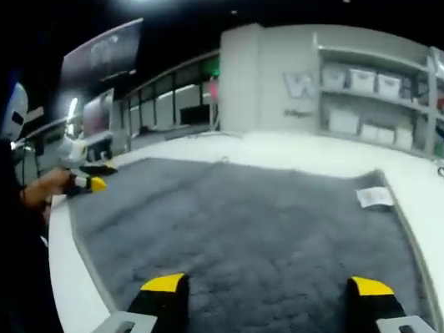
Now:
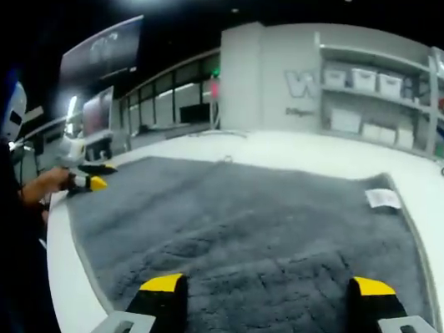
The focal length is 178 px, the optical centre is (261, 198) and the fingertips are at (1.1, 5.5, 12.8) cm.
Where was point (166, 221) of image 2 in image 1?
[164, 220]
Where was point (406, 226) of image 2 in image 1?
[399, 224]
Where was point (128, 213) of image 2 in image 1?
[128, 212]
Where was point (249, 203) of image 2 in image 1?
[244, 202]
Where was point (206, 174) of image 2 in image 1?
[203, 174]
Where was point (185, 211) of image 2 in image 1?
[183, 211]
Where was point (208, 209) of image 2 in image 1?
[205, 209]
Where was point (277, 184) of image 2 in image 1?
[271, 184]
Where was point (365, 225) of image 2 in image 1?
[357, 223]
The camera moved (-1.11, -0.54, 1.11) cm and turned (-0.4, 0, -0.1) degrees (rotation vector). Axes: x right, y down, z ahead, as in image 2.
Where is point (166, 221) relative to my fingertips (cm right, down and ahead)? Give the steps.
Same point in image 1: (164, 220)
Lens distortion: too large to triangulate
Depth ≈ 18.1 cm
Right of the camera ≈ -10.9 cm
Down from the camera ≈ 2.6 cm
From the fingertips = (right, down, depth) - fingertips = (-10.9, 2.6, 18.1) - (1.1, 5.5, 12.8) = (-12.0, -2.9, 5.3) cm
Is that point where the fingertips would close? no
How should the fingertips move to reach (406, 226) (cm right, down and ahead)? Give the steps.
Same point in image 1: (399, 224)
Lens distortion: too large to triangulate
Depth ≈ 14.5 cm
Right of the camera ≈ 15.7 cm
Down from the camera ≈ 3.0 cm
From the fingertips = (right, down, depth) - fingertips = (15.7, 3.0, 14.5) - (1.1, 5.5, 12.8) = (14.6, -2.5, 1.7) cm
Is that point where the fingertips would close? no
